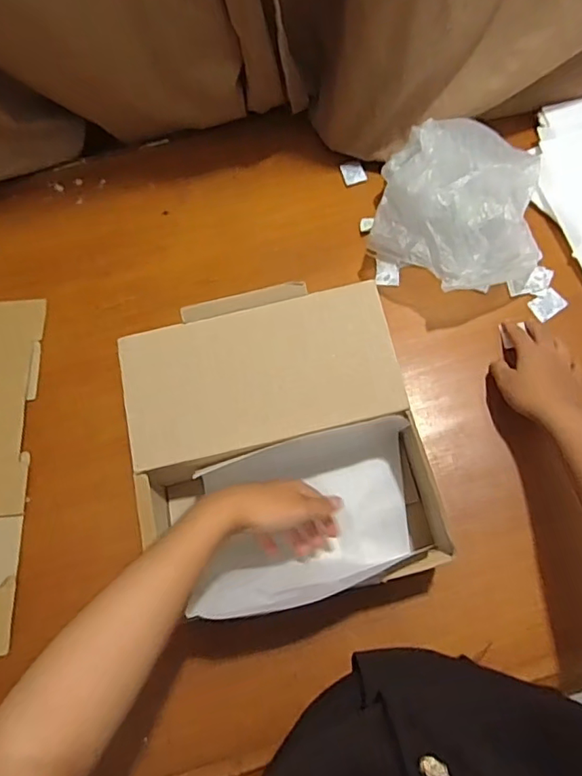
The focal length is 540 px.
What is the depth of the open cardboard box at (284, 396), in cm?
55.5
